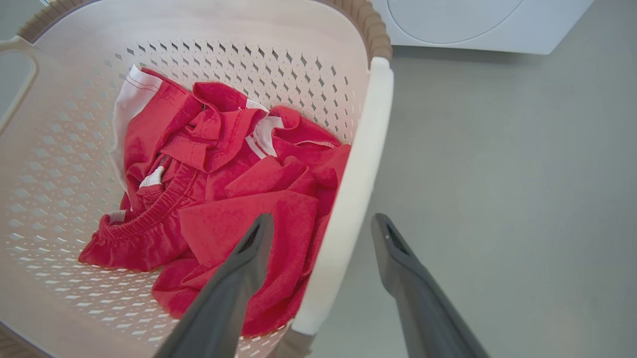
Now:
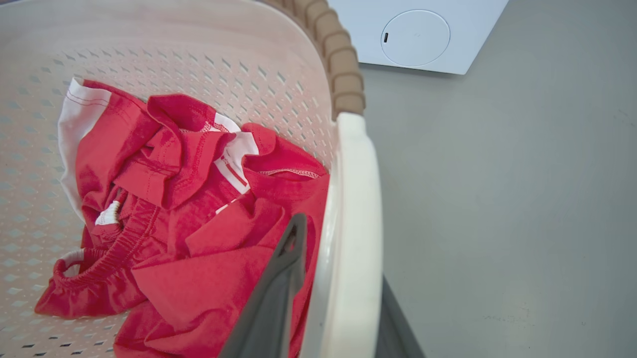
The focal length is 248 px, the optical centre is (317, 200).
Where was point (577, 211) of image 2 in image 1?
out of view
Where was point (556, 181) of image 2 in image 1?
out of view
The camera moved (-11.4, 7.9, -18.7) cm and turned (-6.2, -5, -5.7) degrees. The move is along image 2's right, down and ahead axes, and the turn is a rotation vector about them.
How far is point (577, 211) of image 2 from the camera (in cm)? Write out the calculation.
Same point in image 1: out of view, so can't triangulate
Estimated depth ≈ 24.3 cm
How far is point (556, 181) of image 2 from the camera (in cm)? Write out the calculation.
Same point in image 1: out of view, so can't triangulate
Estimated depth ≈ 24.2 cm
